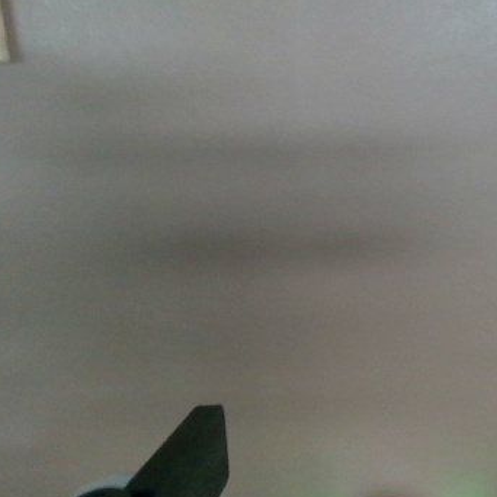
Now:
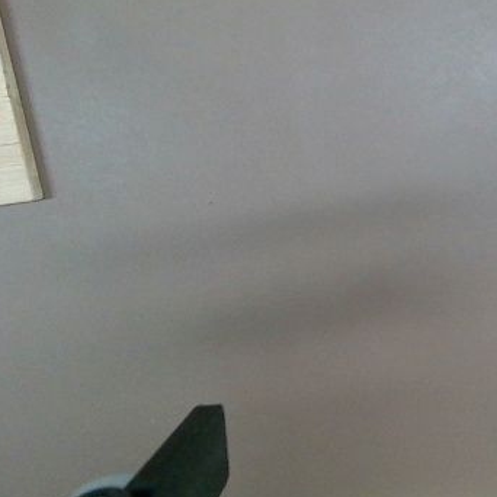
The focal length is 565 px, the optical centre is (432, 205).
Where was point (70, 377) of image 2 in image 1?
[24, 252]
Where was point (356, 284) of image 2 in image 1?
[332, 199]
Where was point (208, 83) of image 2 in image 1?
out of view
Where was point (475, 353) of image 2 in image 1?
[441, 285]
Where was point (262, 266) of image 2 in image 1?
[237, 167]
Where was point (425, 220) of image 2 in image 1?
[411, 144]
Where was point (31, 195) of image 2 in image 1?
out of view
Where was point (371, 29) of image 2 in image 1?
out of view
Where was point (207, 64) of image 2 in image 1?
out of view
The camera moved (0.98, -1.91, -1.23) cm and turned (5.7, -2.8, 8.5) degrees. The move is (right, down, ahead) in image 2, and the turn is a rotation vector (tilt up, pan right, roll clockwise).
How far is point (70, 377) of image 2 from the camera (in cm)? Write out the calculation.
In image 1: (24, 252)
Lens distortion: too large to triangulate
Estimated depth ≈ 65.5 cm
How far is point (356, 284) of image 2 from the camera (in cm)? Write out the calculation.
In image 1: (332, 199)
Lens distortion: small
With the camera's turn undone = (332, 199) rotated by (-5.7, 2.8, -8.5) degrees = (364, 268)
Shift in y = 268 − 284 = -16 px
Pixels from centre = 268 − 205 = 63 px
Depth = (focal length × move down − pixels from centre × move ahead) / shift = (565 × (-1.91) − 63 × (-1.23)) / (-16) = (-1079.15 − (-77.49)) / (-16) = -1001.66 / (-16) = 62.6 cm
